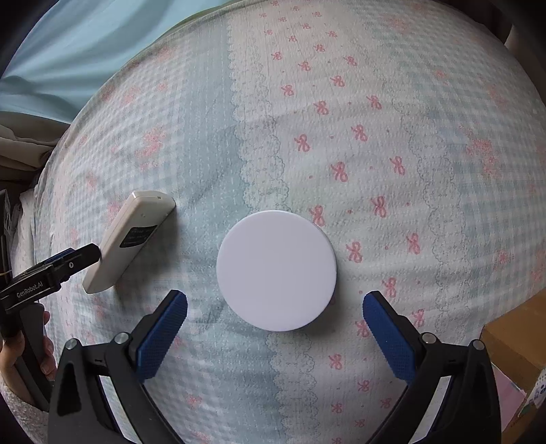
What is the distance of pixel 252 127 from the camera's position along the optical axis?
16.6 centimetres

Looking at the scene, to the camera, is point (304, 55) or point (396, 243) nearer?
point (396, 243)

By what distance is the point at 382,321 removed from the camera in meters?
0.083

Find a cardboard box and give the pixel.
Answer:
(519, 355)

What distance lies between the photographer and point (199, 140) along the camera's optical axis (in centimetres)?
17.9

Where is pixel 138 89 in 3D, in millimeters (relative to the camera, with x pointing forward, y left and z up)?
(222, 213, 225)

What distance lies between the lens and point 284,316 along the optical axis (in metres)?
0.104

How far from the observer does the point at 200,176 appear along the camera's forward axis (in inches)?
6.93

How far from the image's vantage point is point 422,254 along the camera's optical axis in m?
0.125

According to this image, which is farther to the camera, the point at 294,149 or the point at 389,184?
the point at 294,149

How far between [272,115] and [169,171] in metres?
0.114

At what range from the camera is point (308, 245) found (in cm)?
10.2

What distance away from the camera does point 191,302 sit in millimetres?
175

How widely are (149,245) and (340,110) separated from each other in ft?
0.725

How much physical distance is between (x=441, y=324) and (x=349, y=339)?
0.081 metres

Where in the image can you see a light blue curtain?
(68, 51)

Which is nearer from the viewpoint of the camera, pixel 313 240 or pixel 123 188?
pixel 313 240

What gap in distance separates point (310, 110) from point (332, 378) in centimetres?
22.3

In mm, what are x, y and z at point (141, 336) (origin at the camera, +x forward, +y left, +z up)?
(64, 52, -42)

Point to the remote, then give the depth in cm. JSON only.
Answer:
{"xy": [131, 239], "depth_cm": 17.0}
